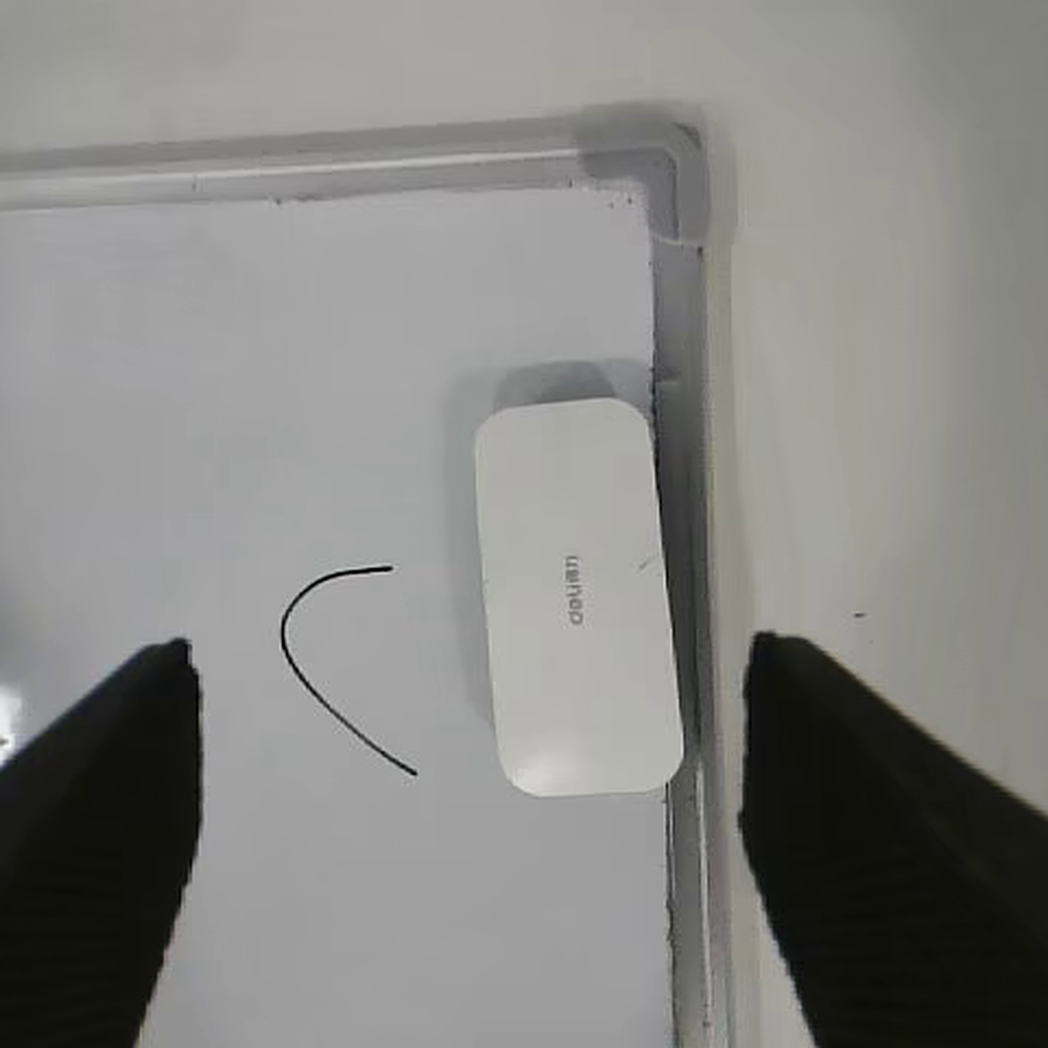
Tell me how long the white eraser at 586,699 is, end to end.
Answer:
13.7 cm
What's the white eraser at 586,699's width?
Answer:
6.4 cm
What depth would a depth sensor at the camera report for the white eraser at 586,699?
Answer:
37.4 cm
What's the camera depth reading for the small grey logo at 570,562?
Answer:
38.3 cm
